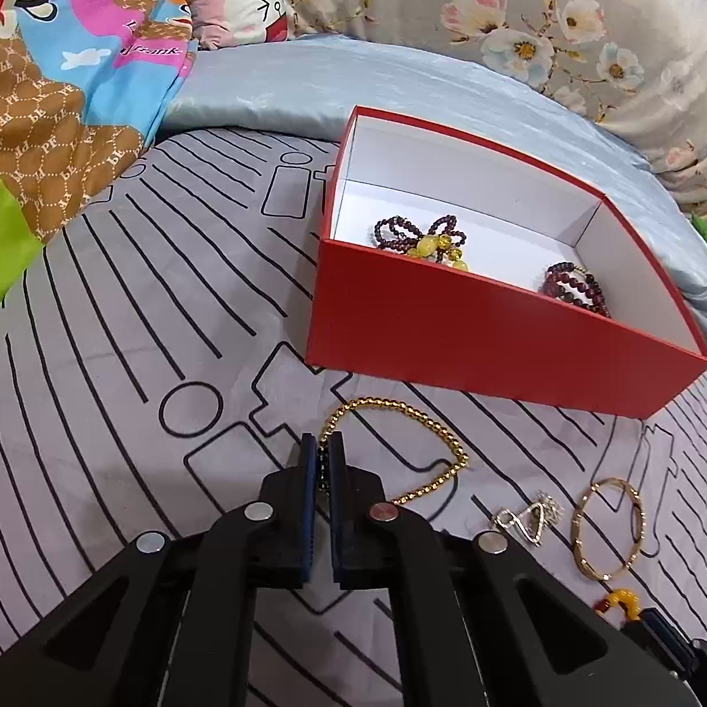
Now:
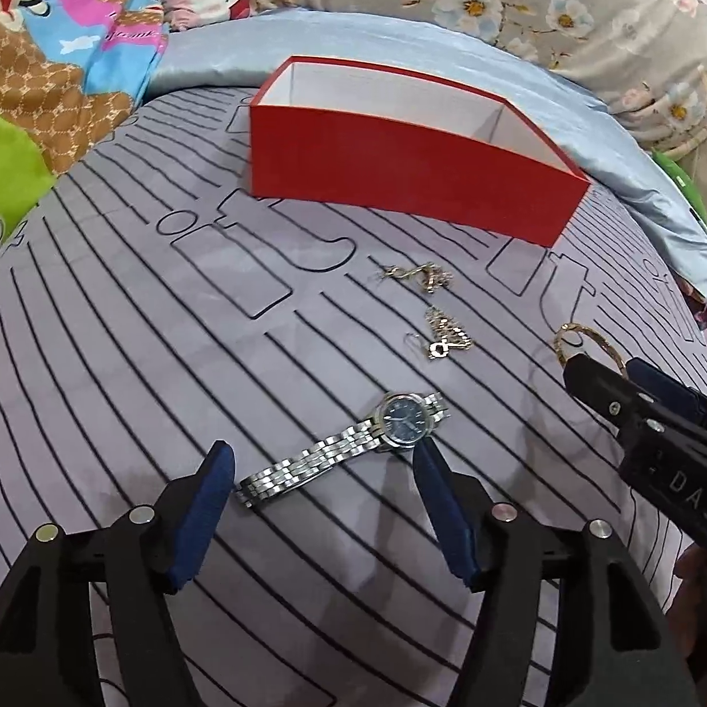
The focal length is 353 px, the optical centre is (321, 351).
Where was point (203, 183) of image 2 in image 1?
[229, 323]
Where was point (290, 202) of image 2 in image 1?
[362, 381]
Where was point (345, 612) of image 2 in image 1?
out of view
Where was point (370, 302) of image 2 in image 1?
hidden
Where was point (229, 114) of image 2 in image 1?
[265, 179]
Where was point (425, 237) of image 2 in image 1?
[535, 443]
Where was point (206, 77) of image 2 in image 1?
[236, 117]
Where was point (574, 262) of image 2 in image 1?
[664, 432]
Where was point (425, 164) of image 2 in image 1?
[566, 356]
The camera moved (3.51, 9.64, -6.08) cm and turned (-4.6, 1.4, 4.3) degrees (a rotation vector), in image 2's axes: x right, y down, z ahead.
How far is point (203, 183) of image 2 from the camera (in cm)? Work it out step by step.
In image 1: (229, 323)
Lens distortion: too large to triangulate
Depth ≈ 22.0 cm
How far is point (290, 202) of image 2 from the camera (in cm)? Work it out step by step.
In image 1: (362, 381)
Lens distortion: too large to triangulate
Depth ≈ 21.3 cm
